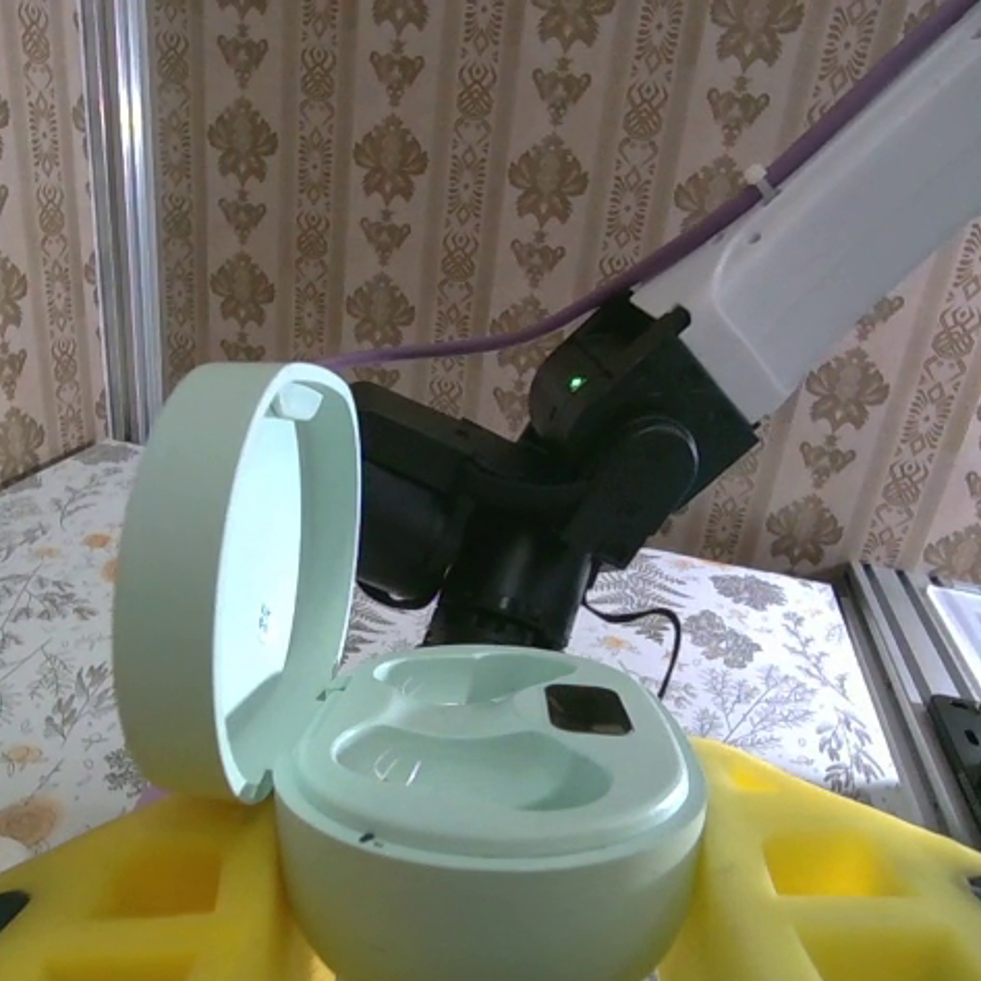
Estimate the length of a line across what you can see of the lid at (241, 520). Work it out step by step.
True size: about 4.2 cm
Opposite edges: (212, 795), (258, 364)
Size in the image = sqrt((258 - 212)^2 + (795 - 364)^2) = 433 px
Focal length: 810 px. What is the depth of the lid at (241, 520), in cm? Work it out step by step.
Depth = focal length * true size / size in the image = 810 * 4.2 / 433 = 7.9 cm
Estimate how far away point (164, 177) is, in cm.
76.0
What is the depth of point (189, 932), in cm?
6.3
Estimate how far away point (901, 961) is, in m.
0.06
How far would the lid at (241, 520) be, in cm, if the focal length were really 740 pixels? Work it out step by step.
Depth = focal length * true size / size in the image = 740 * 4.2 / 433 = 7.2 cm
